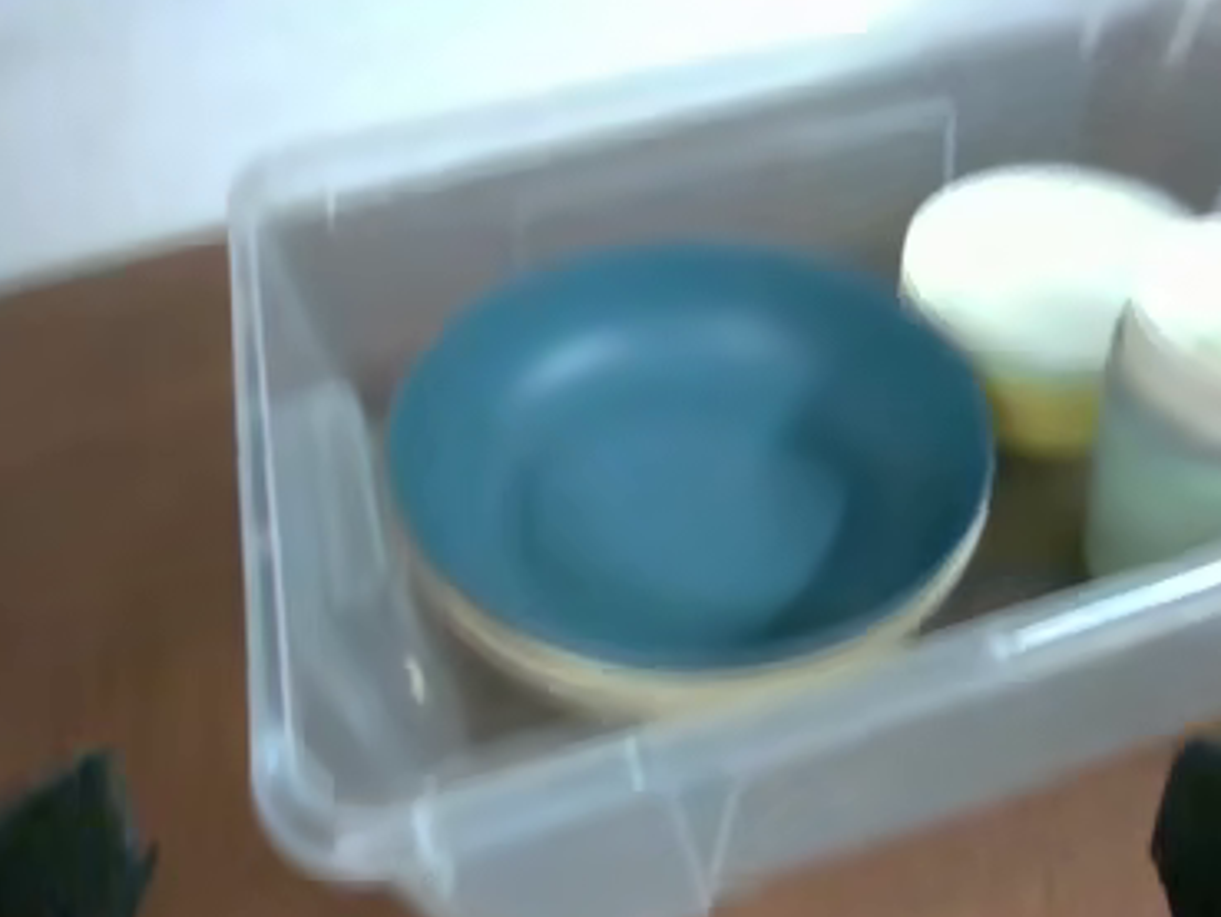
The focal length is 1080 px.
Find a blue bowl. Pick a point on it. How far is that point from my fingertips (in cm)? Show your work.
Where the fingertips would meet: pixel (648, 800), depth: about 9.5 cm
Blue bowl: pixel (696, 428), depth: about 42.6 cm
Forward = object depth - fingertip depth = 42.6 - 9.5 = 33.1 cm
Right of the fingertips: about 1.6 cm
Down from the fingertips: about -3.0 cm
Total distance = sqrt(forward^2 + right^2 + down^2) = sqrt(33.1^2 + 1.6^2 + (-3.0)^2) = 33.3 cm
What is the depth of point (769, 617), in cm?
35.3
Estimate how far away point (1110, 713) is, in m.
0.31
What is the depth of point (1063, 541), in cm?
40.6
